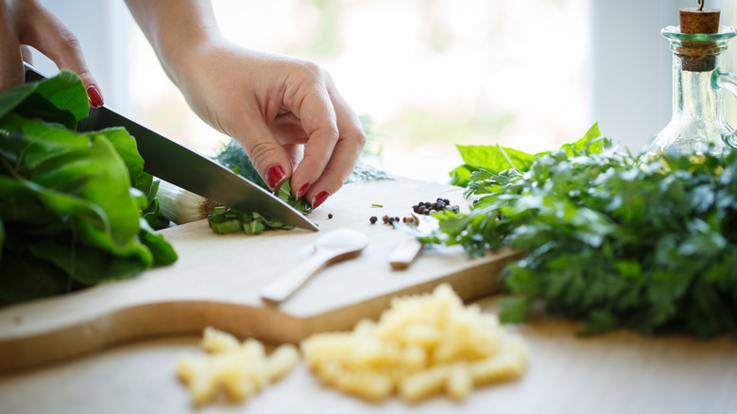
How far away from the viewer does the knife sit, in metres? Roughly is fine. Leave out the unit. -> 0.61
